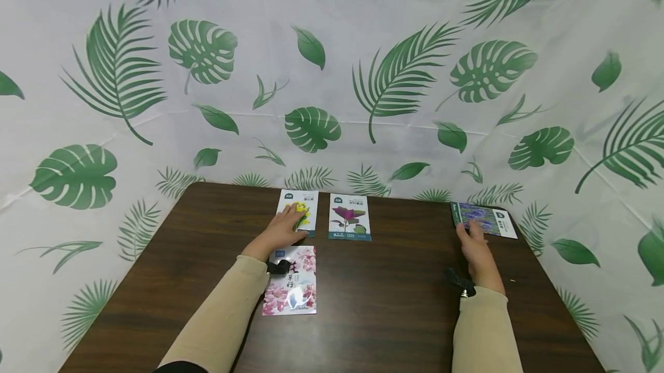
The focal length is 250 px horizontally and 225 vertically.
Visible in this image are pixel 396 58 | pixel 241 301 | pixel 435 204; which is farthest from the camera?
pixel 435 204

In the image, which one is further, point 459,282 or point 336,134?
point 336,134

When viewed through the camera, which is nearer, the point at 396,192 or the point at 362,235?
the point at 362,235

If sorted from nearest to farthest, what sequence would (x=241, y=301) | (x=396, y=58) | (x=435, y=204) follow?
(x=241, y=301) < (x=396, y=58) < (x=435, y=204)

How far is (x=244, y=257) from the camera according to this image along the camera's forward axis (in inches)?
19.84

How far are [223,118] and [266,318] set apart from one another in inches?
20.77

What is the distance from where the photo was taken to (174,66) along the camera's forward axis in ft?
1.780

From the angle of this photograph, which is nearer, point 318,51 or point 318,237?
point 318,51

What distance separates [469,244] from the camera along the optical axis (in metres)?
0.584

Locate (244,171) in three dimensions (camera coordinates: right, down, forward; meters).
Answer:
(-0.258, -0.055, 0.754)

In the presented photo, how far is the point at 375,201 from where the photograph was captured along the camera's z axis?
2.558 feet

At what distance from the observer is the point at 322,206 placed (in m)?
0.743

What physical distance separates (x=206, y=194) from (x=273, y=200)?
20.6cm

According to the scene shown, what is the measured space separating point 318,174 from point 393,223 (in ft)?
0.897

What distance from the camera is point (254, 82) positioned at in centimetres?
56.6

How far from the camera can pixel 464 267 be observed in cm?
61.6

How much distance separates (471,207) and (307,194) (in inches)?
20.72

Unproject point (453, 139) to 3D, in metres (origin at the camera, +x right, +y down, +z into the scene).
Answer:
(0.318, -0.135, 0.632)

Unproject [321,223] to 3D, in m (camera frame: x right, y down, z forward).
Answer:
(-0.020, 0.112, 0.696)

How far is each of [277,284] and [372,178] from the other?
16.61 inches

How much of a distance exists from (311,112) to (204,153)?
1.133 ft

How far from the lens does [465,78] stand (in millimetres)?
529

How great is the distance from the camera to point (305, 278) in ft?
1.898
